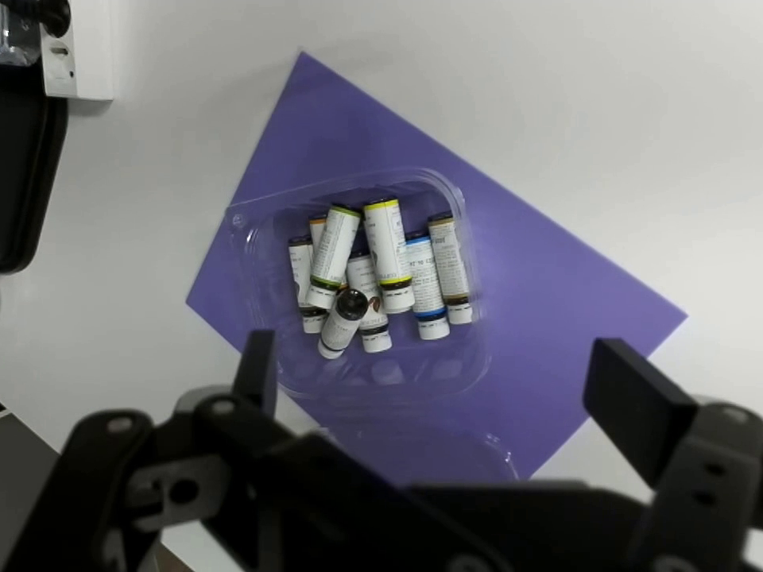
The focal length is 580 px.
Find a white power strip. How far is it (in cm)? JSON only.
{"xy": [77, 52], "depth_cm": 50.7}
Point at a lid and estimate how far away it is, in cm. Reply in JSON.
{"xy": [434, 328], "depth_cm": 42.5}
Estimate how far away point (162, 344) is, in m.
0.596
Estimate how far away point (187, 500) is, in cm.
11.6
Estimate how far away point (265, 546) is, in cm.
9.9
